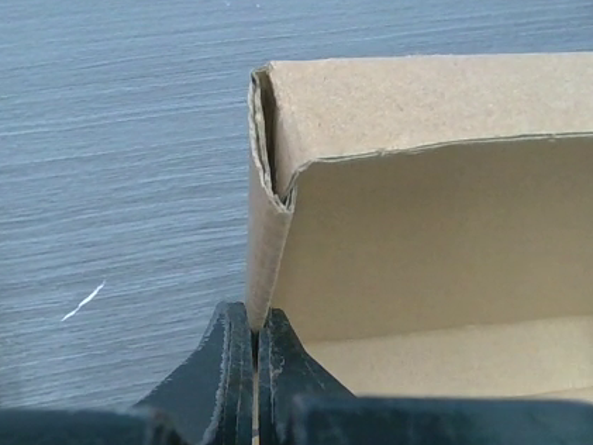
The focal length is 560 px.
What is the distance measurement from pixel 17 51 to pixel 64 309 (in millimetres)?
193

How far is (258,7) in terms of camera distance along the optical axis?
15.33 inches

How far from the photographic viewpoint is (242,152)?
0.305 meters

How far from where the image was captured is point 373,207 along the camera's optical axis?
0.139m

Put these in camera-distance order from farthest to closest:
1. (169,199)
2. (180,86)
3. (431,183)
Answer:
(180,86) → (169,199) → (431,183)

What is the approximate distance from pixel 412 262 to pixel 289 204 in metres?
0.069

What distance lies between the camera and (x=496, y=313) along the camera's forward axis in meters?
0.206

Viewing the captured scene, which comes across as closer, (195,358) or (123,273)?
(195,358)

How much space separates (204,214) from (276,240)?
16.9cm

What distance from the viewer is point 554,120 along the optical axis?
0.113m

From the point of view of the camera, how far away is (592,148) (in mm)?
128

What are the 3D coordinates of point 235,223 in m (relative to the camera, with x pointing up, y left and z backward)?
(-0.001, 0.030, -0.276)

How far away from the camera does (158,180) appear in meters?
0.289

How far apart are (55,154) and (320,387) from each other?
0.254 m

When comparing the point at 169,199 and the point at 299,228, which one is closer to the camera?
the point at 299,228

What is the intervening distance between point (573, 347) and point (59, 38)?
338 mm

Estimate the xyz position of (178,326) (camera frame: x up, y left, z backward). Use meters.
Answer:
(-0.046, 0.052, -0.240)

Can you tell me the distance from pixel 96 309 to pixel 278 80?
0.170 m

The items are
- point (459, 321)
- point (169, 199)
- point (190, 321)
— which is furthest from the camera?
point (169, 199)

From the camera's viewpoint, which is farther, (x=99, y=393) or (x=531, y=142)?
(x=99, y=393)

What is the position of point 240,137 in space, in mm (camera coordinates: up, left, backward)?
(47, 32, -313)

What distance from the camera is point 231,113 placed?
12.74 inches

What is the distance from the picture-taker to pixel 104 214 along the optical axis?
0.894 feet
